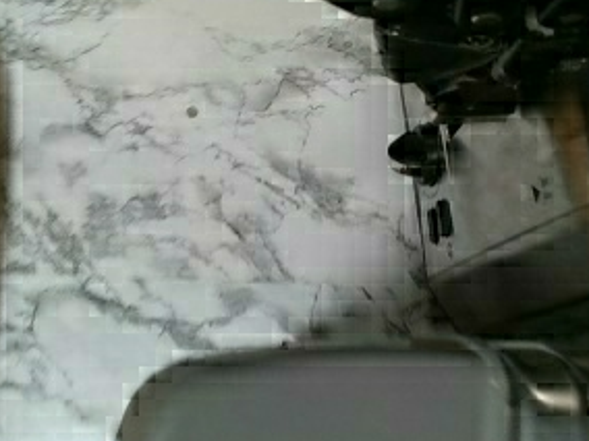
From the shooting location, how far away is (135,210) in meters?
0.322

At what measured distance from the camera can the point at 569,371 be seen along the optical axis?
0.112 meters

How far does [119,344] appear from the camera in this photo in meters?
0.306

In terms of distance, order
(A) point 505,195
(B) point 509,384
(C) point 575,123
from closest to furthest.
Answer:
1. (B) point 509,384
2. (C) point 575,123
3. (A) point 505,195

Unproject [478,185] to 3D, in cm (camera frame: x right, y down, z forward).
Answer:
(6.8, -1.3, 23.1)

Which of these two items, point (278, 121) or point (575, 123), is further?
point (278, 121)

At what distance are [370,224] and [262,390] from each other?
0.788 feet

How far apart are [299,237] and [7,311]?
13.9 cm

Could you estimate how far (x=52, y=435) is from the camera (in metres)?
0.294

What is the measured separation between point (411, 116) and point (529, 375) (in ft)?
0.696

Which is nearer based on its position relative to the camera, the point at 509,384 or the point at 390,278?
the point at 509,384

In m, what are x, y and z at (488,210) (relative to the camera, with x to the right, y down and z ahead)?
(0.069, -0.004, 0.224)

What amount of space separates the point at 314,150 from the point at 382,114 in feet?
0.141

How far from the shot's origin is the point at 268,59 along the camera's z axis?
0.346 metres

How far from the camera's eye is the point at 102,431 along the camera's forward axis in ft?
0.972

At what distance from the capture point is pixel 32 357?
30.2 cm

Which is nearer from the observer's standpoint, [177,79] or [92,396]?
[92,396]

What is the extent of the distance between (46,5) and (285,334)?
0.696 ft

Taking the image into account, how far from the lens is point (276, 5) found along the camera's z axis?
35.4cm

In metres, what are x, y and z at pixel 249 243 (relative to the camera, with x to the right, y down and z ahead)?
(-0.022, 0.011, 0.322)

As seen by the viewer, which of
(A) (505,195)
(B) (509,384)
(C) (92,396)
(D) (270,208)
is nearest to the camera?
(B) (509,384)

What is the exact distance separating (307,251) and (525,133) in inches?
5.88

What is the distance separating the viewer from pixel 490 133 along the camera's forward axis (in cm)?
21.7
